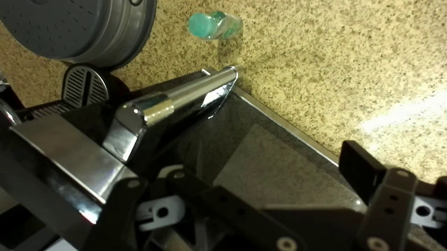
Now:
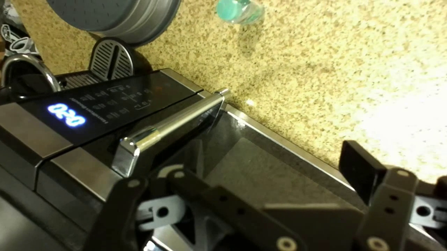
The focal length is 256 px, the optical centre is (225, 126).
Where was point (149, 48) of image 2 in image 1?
[125, 70]
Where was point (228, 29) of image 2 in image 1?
[206, 44]
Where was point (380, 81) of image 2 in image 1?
[372, 87]
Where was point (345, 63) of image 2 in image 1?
[333, 71]
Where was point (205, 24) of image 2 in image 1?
[182, 41]
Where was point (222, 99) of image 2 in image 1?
moved
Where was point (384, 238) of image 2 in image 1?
on the gripper
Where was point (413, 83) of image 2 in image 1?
[407, 86]
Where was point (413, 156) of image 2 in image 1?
[415, 162]
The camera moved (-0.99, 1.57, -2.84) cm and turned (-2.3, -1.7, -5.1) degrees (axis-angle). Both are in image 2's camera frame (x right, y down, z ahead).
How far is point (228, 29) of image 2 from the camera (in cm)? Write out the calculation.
In image 1: (206, 44)
Lens distortion: small
With the camera's turn undone = (206, 44) rotated by (2.3, 1.7, 5.1) degrees = (221, 32)
Shift in x = 221 − 228 = -7 px, too small to triangulate
Depth by eye ≈ 40.4 cm
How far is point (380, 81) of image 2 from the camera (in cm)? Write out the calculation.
In image 1: (372, 87)
Lens distortion: small
With the camera's turn undone = (372, 87) rotated by (2.3, 1.7, 5.1) degrees = (387, 90)
Shift in y = 90 − 81 = 9 px, too small to triangulate
Depth by eye ≈ 34.9 cm
